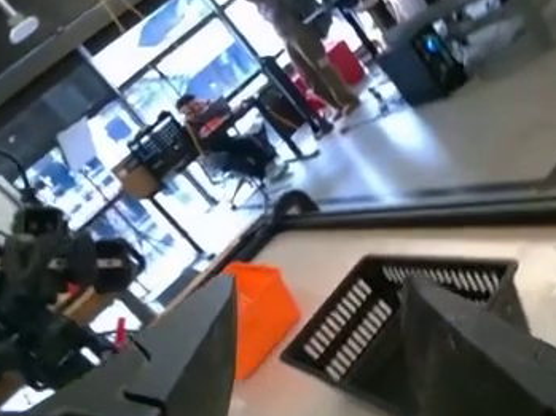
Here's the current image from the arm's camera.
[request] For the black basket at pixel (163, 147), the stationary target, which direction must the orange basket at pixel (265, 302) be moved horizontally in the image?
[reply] left
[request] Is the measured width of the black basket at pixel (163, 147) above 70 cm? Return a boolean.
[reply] false
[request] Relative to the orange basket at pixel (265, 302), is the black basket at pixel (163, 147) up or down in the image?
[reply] up
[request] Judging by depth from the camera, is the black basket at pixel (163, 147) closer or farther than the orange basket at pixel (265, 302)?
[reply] farther
